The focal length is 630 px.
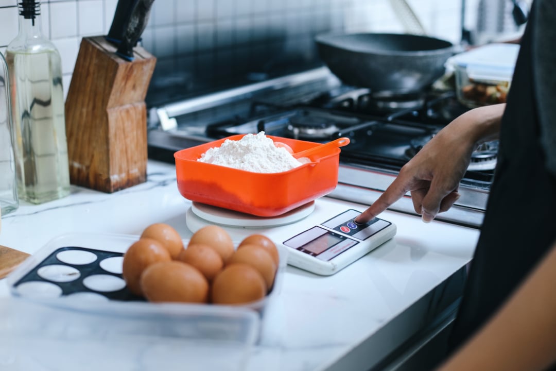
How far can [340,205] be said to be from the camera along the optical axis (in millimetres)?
1024

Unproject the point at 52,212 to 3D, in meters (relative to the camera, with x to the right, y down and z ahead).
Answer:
(-0.35, 0.04, 0.99)

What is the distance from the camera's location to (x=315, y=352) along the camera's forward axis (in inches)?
25.3

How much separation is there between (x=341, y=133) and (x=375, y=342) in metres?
0.54

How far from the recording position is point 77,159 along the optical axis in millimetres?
1118

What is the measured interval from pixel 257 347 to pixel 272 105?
0.86 m

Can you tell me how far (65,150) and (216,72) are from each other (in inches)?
25.3

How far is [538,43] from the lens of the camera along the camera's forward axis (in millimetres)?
581

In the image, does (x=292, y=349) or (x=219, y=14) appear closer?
(x=292, y=349)

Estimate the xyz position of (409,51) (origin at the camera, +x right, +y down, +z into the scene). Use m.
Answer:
(0.35, -0.36, 1.72)

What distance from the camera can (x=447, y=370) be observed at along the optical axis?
578mm

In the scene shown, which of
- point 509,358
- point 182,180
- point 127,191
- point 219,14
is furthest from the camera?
point 219,14

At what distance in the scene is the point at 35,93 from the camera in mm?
984

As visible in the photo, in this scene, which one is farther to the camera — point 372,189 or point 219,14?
point 219,14

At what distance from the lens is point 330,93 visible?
5.53 ft

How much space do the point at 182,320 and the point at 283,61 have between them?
134 cm

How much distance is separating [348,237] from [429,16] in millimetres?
1789

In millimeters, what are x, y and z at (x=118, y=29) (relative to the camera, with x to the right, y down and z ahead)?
(-261, -255, 1038)

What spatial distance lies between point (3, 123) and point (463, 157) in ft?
2.21

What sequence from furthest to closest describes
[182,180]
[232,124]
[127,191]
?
1. [232,124]
2. [127,191]
3. [182,180]

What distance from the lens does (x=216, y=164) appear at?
897mm

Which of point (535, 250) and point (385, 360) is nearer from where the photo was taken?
point (535, 250)

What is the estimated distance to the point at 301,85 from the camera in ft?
5.86
